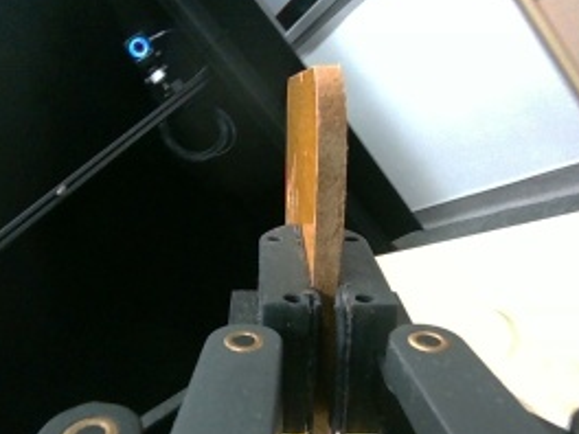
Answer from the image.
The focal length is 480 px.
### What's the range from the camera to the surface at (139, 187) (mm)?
1450 mm

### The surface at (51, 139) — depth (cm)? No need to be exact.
131 cm

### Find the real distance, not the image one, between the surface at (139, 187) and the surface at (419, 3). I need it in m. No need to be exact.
1.02 m

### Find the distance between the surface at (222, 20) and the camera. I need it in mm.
1565 mm

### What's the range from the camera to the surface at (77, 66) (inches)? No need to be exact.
55 in

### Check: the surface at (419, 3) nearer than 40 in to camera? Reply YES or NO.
NO

